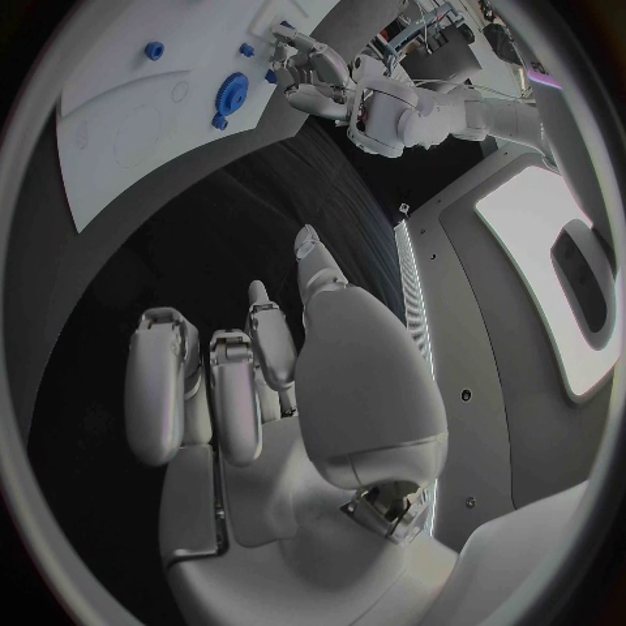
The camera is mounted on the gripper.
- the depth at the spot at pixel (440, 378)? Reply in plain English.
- Around 1.17 m.
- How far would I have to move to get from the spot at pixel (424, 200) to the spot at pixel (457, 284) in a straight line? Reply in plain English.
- ~1.74 m
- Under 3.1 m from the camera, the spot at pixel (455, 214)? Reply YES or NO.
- YES
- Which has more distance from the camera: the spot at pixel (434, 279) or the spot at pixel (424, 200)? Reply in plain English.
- The spot at pixel (424, 200) lies farther out.
